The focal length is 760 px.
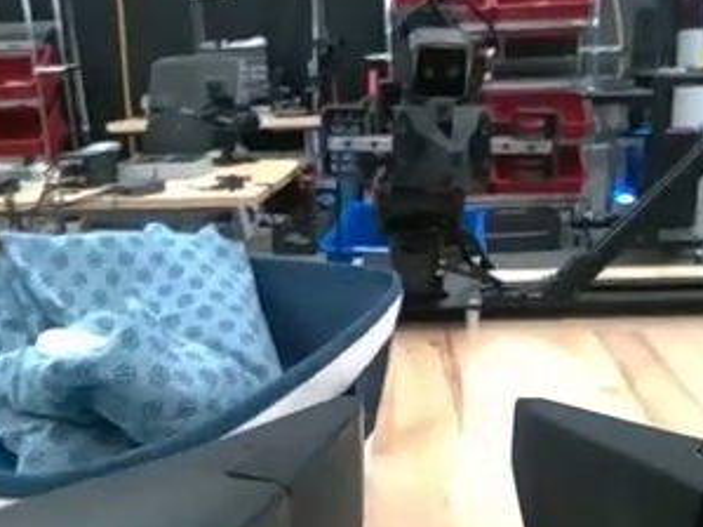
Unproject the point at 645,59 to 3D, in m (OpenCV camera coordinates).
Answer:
(1.490, -1.026, 3.856)

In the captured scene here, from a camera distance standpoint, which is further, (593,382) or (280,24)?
(280,24)

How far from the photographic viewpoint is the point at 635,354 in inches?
25.72

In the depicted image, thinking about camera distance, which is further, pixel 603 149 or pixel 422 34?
pixel 603 149

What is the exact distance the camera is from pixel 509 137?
1.954 ft

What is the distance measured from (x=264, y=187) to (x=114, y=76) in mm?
2297

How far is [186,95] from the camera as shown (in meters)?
2.758

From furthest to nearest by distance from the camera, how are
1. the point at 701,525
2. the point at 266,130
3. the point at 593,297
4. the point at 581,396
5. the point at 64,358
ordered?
the point at 266,130
the point at 593,297
the point at 581,396
the point at 64,358
the point at 701,525

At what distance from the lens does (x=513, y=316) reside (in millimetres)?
757

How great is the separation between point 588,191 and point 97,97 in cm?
255.0

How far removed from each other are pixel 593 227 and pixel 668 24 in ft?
3.619

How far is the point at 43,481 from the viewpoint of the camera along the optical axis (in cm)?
23.9

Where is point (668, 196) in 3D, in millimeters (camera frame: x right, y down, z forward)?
(306, -64, 726)

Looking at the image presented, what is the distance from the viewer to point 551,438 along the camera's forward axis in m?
0.087

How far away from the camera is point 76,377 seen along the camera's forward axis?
31.9cm

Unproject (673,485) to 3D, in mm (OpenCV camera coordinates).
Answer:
(28, 19, 63)

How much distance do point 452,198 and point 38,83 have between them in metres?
3.478

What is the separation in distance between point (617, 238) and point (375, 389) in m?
0.400

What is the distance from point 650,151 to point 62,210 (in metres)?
2.815

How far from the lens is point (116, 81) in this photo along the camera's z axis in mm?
3986

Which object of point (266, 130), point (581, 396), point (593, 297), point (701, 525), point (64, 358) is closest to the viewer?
point (701, 525)

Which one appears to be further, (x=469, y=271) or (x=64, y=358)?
(x=469, y=271)

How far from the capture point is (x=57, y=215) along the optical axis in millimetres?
2019
